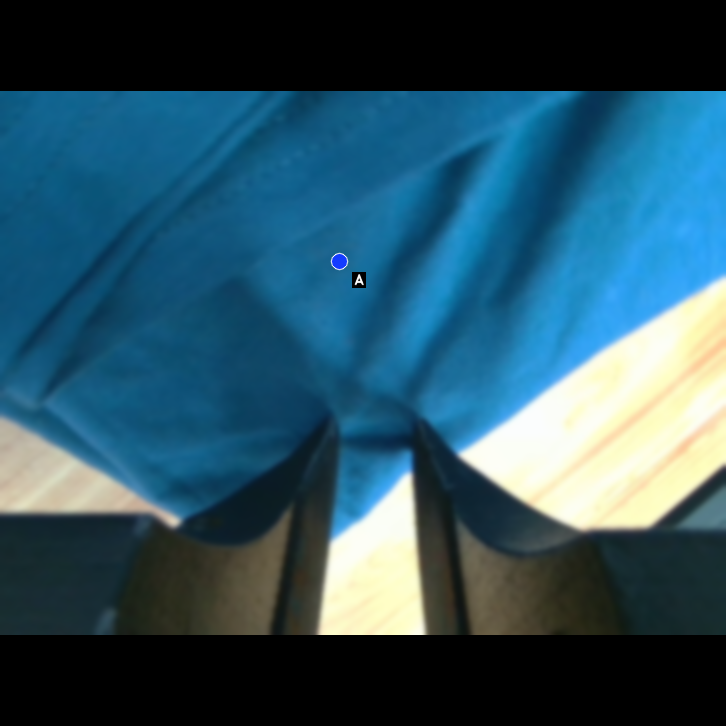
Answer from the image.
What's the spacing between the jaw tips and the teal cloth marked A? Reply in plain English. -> 2.1 inches, roughly.
